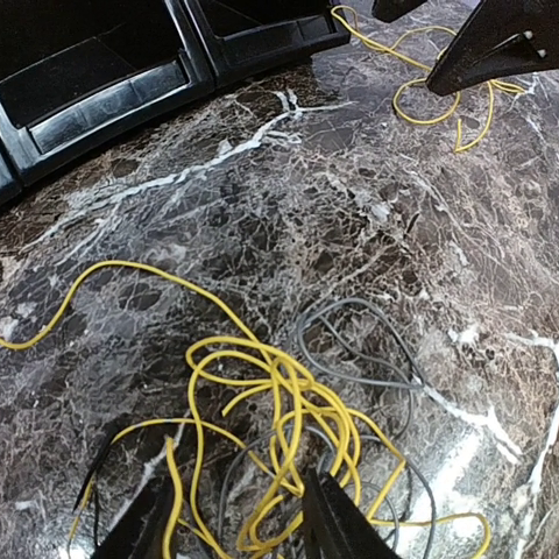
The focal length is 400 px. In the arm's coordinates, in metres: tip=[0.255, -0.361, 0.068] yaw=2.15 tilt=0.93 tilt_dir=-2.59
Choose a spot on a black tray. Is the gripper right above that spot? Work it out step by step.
Black tray: pixel (69, 75)
Spot straight below the gripper: (236, 490)
Offset right in the picture: about -0.123 m
Offset up in the picture: about 0.272 m
Picture right, in the arm's axes = (cos(yaw), sin(yaw)) = (cos(2.15), sin(2.15)) = (-0.547, 0.837)
Picture up, in the arm's axes = (-sin(yaw), cos(yaw)) = (-0.837, -0.547)
Move = offset right * picture right + offset up * picture up = -0.123 * (-0.547, 0.837) + 0.272 * (-0.837, -0.547) = (-0.160, -0.252) m
New position = tip + move = (0.255, -0.361) + (-0.160, -0.252) = (0.095, -0.613) m
Length of the move = sqrt((-0.160)^2 + (-0.252)^2) = 0.299 m
Lined up (within 0.02 m)? 0.299 >= 0.02, so no
